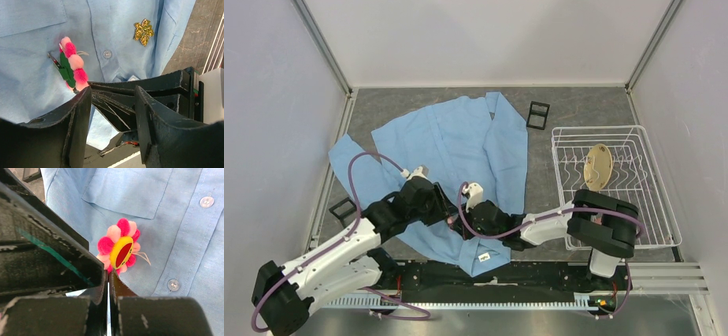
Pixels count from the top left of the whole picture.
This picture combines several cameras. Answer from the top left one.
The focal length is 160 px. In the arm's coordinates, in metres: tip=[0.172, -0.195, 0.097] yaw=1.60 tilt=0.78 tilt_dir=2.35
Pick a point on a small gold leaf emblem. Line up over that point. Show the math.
Small gold leaf emblem: pixel (143, 32)
Where the gripper would land: (76, 66)
Error right in the picture: about 0.120 m
Error up in the picture: about 0.034 m
Picture right, in the arm's axes = (cos(yaw), sin(yaw)) = (cos(1.60), sin(1.60)) = (-0.029, 1.000)
Picture up, in the arm's axes = (-sin(yaw), cos(yaw)) = (-1.000, -0.029)
Move = error right * picture right + error up * picture up = 0.120 * (-0.029, 1.000) + 0.034 * (-1.000, -0.029) = (-0.037, 0.119) m
New position = tip + move = (0.172, -0.195) + (-0.037, 0.119) = (0.135, -0.076) m
Length of the move = sqrt((-0.037)^2 + 0.119^2) = 0.125 m
Lined up before moving (within 0.02 m)? 0.125 >= 0.02, so no
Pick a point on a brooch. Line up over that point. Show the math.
Brooch: pixel (72, 67)
Where the gripper would land: (76, 66)
Error right in the picture: about -0.017 m
Error up in the picture: about 0.011 m
Picture right, in the arm's axes = (cos(yaw), sin(yaw)) = (cos(1.60), sin(1.60)) = (-0.029, 1.000)
Picture up, in the arm's axes = (-sin(yaw), cos(yaw)) = (-1.000, -0.029)
Move = error right * picture right + error up * picture up = -0.017 * (-0.029, 1.000) + 0.011 * (-1.000, -0.029) = (-0.011, -0.017) m
New position = tip + move = (0.172, -0.195) + (-0.011, -0.017) = (0.161, -0.212) m
Length of the move = sqrt((-0.011)^2 + (-0.017)^2) = 0.02025 m
Lined up before moving (within 0.02 m)? 0.02025 >= 0.02, so no
